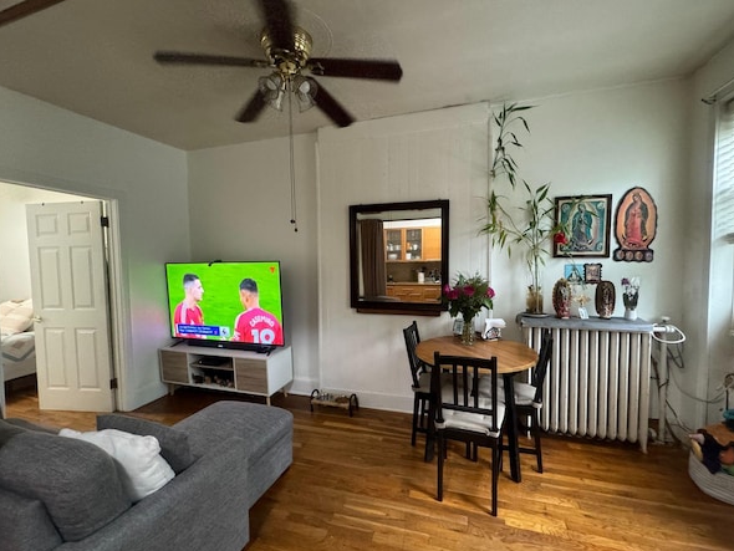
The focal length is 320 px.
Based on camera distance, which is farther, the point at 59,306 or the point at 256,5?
the point at 59,306

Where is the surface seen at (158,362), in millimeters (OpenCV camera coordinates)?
(-2161, 907, 3405)

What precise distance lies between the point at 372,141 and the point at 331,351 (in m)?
2.00

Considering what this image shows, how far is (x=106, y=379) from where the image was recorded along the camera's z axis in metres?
3.07

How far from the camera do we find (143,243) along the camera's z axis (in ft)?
10.7

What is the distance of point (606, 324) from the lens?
2219 millimetres

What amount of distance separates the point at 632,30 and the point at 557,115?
76 centimetres

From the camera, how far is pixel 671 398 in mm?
2351

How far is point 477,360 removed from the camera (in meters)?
1.68

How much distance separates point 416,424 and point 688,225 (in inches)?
95.4

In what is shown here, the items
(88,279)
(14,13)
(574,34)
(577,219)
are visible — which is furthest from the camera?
(88,279)

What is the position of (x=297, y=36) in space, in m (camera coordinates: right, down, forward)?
(-0.33, -1.13, 1.56)

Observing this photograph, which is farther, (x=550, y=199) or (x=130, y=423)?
(x=550, y=199)

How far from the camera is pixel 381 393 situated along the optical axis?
2993 millimetres

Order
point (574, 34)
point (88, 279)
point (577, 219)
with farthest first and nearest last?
1. point (88, 279)
2. point (577, 219)
3. point (574, 34)

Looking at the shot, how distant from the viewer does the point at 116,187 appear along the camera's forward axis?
301 cm

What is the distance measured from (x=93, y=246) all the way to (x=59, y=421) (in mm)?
1569

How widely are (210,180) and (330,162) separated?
1484 mm

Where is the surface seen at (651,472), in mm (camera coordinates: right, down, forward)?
(1830, 1265, 2034)

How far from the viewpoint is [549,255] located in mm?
2572

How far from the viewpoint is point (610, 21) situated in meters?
1.70

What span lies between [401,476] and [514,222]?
6.83ft

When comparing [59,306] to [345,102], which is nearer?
[345,102]
